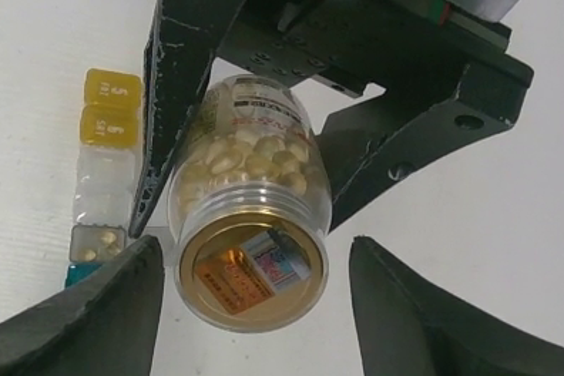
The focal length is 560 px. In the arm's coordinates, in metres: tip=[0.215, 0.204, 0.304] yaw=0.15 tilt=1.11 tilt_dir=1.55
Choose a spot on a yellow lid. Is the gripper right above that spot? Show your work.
Yellow lid: at (116, 90)
Spot straight below the gripper: (257, 249)
Error right in the picture ≈ -0.026 m
Error up in the picture ≈ 0.136 m
Picture right, in the arm's axes = (cos(yaw), sin(yaw)) = (cos(0.15), sin(0.15)) = (0.989, 0.149)
Picture up, in the arm's axes = (-sin(yaw), cos(yaw)) = (-0.149, 0.989)
Move = error right * picture right + error up * picture up = -0.026 * (0.989, 0.149) + 0.136 * (-0.149, 0.989) = (-0.046, 0.131) m
New position = tip + move = (0.215, 0.204) + (-0.046, 0.131) = (0.169, 0.335) m
Distance to move = sqrt((-0.046)^2 + 0.131^2) = 0.139 m
Lined up (within 0.02 m)? 0.139 >= 0.02, so no
